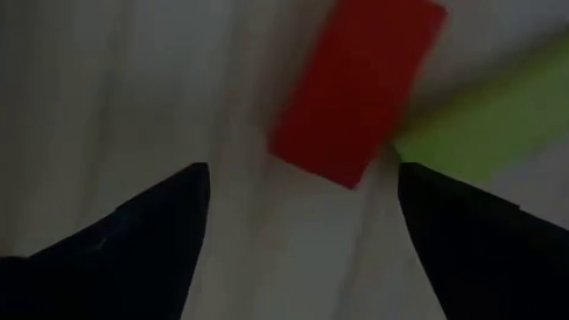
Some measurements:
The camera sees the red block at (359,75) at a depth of 103 mm.
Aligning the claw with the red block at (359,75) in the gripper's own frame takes 14 mm to the right and 29 mm up.
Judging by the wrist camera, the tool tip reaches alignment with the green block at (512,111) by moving up.
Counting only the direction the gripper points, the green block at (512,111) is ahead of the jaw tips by 9 mm.
